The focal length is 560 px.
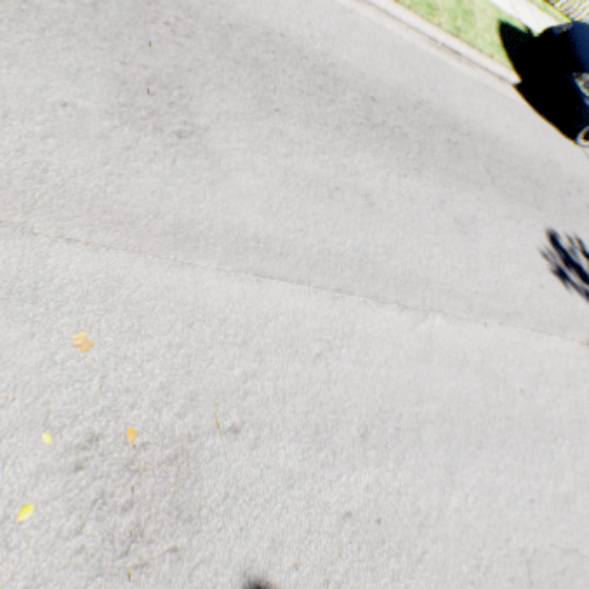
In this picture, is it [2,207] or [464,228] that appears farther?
[464,228]

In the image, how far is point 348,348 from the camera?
4.13m

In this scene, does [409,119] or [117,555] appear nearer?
[117,555]

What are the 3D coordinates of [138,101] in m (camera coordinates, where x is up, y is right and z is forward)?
(1.42, -1.14, 4.00)

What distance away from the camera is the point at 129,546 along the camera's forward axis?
2.80m

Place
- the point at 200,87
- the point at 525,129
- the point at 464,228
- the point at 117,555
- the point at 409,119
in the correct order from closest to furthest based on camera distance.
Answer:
the point at 117,555 → the point at 200,87 → the point at 464,228 → the point at 409,119 → the point at 525,129

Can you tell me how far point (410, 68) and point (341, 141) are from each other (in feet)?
7.49

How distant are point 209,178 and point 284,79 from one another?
1.67 metres

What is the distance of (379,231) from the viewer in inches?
194

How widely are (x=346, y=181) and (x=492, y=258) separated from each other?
1.93 meters

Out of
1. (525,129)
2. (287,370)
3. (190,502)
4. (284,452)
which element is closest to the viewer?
(190,502)

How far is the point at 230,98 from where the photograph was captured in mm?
4569

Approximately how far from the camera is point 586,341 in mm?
6153

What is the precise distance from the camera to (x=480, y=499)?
423 centimetres

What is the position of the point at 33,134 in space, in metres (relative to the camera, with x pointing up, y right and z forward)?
(1.00, -1.61, 3.41)

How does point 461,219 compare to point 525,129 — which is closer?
point 461,219

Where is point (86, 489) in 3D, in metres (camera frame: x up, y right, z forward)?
(-0.93, -1.00, 2.80)

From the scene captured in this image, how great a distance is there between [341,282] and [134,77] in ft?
7.25

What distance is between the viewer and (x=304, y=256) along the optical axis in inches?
168

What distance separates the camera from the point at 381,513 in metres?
3.69

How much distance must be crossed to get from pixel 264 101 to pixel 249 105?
205 mm

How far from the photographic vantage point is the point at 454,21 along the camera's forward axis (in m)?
7.93

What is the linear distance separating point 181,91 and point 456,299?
9.90 feet
